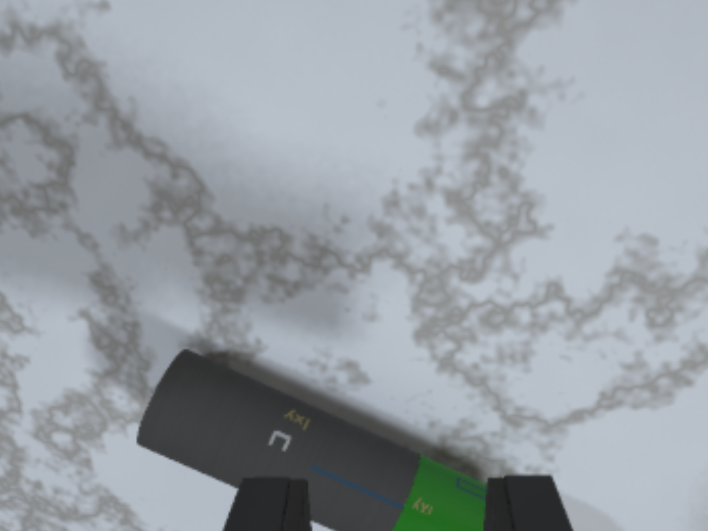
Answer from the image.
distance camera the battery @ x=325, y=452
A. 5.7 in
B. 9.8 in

A. 5.7 in

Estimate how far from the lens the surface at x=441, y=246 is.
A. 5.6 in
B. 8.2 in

A. 5.6 in

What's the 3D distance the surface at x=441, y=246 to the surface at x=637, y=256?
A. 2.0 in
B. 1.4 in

B. 1.4 in

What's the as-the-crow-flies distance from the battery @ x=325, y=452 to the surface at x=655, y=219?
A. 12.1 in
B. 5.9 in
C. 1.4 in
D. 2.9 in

D. 2.9 in

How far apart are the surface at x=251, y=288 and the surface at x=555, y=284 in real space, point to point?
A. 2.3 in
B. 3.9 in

A. 2.3 in

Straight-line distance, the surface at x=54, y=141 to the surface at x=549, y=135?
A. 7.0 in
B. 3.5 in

B. 3.5 in

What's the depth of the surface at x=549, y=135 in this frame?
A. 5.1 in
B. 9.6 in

A. 5.1 in

